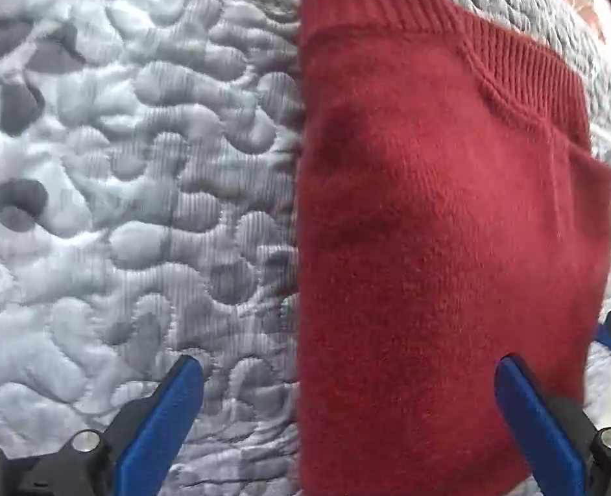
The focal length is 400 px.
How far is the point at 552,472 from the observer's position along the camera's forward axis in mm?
69

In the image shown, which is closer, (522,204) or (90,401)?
(90,401)

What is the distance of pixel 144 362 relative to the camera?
14.8 centimetres

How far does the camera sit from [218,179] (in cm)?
15.9

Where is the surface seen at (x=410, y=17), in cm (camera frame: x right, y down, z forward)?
(4.3, -10.1, 14.8)

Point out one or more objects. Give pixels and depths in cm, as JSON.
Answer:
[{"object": "red sweater", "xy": [440, 248], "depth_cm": 14.1}]

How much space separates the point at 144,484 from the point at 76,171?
11.0 cm

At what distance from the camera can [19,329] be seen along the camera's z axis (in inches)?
4.75

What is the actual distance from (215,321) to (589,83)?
36.6cm

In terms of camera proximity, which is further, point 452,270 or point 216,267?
point 216,267

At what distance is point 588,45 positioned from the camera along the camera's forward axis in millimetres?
272

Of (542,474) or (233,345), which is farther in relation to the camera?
(233,345)

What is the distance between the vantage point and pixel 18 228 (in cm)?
12.0

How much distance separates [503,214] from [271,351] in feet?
0.400

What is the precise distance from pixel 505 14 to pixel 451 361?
23.4cm

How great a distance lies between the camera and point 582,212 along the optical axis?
0.719ft

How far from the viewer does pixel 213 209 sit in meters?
0.160

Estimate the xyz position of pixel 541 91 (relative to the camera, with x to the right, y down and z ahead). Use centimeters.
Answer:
(14.7, -10.0, 20.4)
